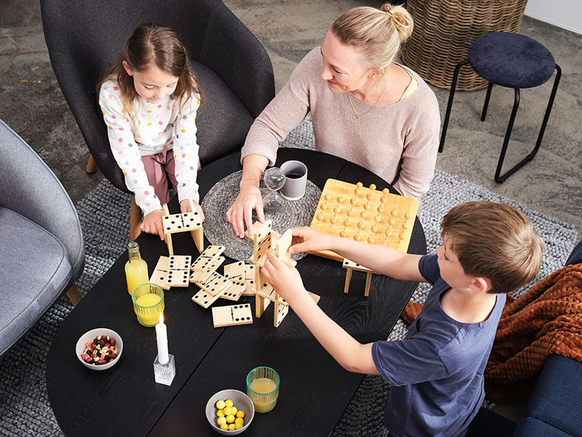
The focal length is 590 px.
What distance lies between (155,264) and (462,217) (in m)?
0.87

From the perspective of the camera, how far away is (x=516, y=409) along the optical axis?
204 cm

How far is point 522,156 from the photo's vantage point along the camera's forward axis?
2.96 m

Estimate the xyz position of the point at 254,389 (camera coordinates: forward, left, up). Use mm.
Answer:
(1333, 84, -387)

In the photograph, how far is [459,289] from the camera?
117cm

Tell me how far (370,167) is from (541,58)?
1179 millimetres

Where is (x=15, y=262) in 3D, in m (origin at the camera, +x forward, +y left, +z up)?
(1.87, 0.87, -0.14)

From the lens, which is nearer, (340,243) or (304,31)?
(340,243)

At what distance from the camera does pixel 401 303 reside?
1559mm

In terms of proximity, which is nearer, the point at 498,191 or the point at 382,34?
the point at 382,34

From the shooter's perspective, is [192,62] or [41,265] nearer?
[41,265]

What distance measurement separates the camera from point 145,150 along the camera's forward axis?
2155 millimetres

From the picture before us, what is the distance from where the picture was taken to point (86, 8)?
226cm

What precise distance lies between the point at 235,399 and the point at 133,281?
413 millimetres

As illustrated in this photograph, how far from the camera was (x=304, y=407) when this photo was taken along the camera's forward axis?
1349 millimetres

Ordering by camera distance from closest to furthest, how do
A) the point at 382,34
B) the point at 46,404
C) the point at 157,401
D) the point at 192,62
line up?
the point at 157,401 < the point at 382,34 < the point at 46,404 < the point at 192,62

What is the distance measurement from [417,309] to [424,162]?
0.60 metres

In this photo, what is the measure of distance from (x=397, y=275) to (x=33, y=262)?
115cm

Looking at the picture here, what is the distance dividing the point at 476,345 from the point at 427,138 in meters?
0.82

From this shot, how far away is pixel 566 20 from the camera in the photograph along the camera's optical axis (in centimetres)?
371

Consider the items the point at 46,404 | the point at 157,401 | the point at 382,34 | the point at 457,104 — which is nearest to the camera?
the point at 157,401

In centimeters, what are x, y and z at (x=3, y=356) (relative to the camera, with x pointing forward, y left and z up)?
(194, 95, -45)

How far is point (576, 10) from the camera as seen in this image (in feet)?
12.0
